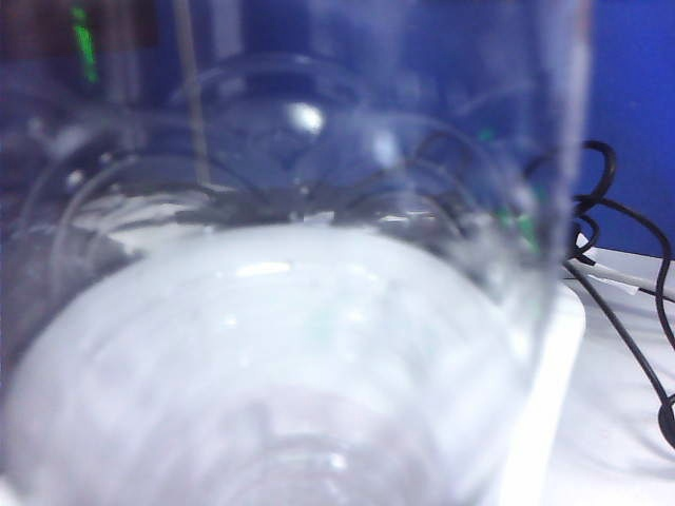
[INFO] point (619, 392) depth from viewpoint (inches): 10.1
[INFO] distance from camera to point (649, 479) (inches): 8.4
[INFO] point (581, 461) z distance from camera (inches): 8.6
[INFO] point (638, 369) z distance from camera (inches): 10.6
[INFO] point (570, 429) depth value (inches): 9.2
